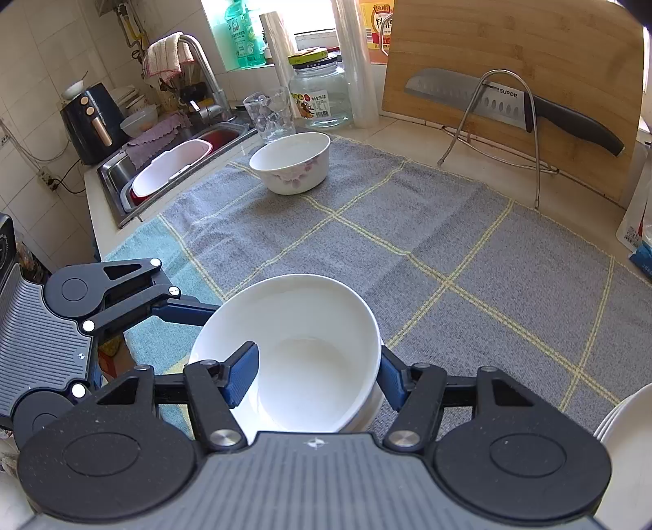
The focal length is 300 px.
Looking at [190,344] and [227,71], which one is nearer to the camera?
[190,344]

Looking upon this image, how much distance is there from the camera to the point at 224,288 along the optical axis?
31.4cm

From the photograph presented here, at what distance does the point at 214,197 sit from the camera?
1.447 ft

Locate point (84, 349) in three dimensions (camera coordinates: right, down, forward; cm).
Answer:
(-12.1, 3.7, 12.2)

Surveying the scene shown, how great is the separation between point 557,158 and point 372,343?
32.2cm

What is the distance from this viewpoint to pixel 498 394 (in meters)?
0.076

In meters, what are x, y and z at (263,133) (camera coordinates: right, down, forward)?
(-0.093, -0.256, 0.483)

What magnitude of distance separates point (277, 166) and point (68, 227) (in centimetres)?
186.3

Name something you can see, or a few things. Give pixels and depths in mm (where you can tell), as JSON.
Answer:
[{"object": "floral bowl", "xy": [291, 163]}, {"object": "sink", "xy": [171, 171]}, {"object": "glass jar", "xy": [320, 94]}, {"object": "grey checked cloth", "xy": [448, 228], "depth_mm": 294}]

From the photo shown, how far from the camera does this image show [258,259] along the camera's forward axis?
32.8 centimetres

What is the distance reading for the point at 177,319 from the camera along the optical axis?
181 millimetres

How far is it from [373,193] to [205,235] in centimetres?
21.9

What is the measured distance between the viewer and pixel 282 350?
17.6 centimetres

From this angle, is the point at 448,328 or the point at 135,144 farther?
the point at 135,144

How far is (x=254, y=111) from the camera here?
445 mm

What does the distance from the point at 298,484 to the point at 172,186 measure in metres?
0.582

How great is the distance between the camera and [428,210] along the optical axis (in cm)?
31.6

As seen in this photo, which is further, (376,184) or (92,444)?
(376,184)
